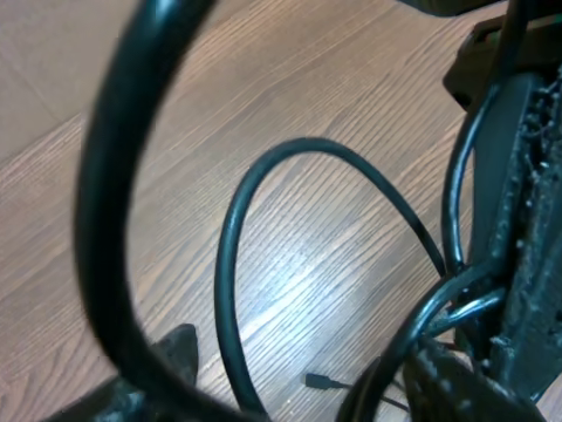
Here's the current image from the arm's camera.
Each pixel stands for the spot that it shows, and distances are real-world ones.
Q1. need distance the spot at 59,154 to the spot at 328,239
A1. 14.4 in.

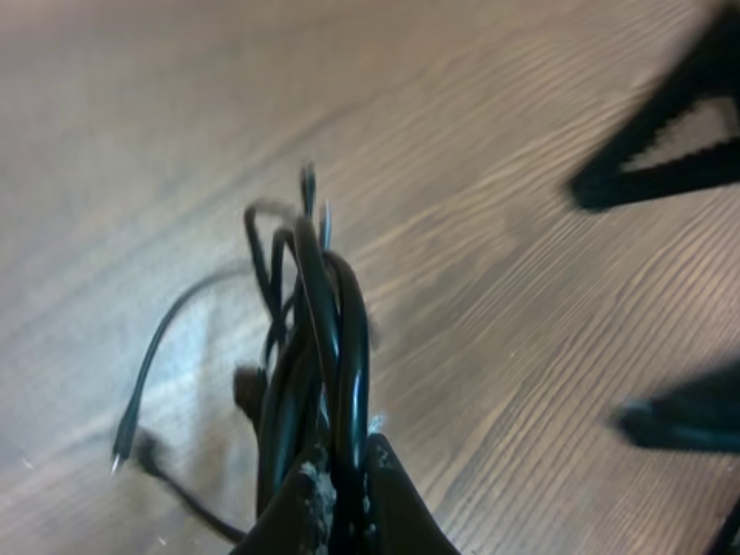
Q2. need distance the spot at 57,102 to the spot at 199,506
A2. 11.8 in.

